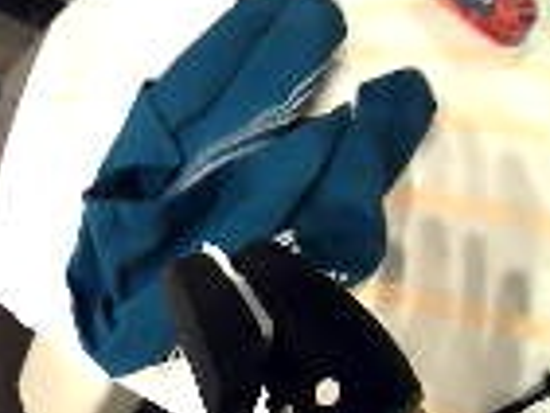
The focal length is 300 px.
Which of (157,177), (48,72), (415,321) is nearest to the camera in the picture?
(415,321)

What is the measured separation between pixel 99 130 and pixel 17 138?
44.5 centimetres

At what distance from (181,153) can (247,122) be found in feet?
0.237

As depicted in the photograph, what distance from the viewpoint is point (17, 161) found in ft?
1.813

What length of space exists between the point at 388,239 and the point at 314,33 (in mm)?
161

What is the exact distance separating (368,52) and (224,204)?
188 millimetres

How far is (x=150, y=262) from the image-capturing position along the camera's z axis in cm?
23.0

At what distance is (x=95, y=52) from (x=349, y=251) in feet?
1.899

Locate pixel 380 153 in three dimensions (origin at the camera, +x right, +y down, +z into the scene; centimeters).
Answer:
(7.1, -3.6, 20.9)

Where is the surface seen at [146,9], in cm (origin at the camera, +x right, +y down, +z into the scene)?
(-18.8, -35.2, 45.1)

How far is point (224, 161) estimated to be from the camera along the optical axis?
0.235 m

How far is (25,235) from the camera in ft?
1.423

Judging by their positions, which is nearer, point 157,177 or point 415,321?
point 415,321

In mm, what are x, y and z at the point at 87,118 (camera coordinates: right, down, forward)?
(-289, -158, 427)

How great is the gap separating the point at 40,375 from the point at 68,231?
0.872 meters

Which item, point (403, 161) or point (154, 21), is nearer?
point (403, 161)

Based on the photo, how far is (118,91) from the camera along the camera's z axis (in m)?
0.406

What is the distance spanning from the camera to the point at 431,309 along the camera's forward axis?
0.192m

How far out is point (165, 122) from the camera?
29.6cm

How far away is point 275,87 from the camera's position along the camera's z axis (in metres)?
0.256

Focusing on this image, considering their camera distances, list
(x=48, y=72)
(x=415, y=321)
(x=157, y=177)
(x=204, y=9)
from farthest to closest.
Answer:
(x=48, y=72) → (x=204, y=9) → (x=157, y=177) → (x=415, y=321)

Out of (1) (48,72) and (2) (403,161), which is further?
(1) (48,72)

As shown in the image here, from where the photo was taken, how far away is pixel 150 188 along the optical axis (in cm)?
26.6
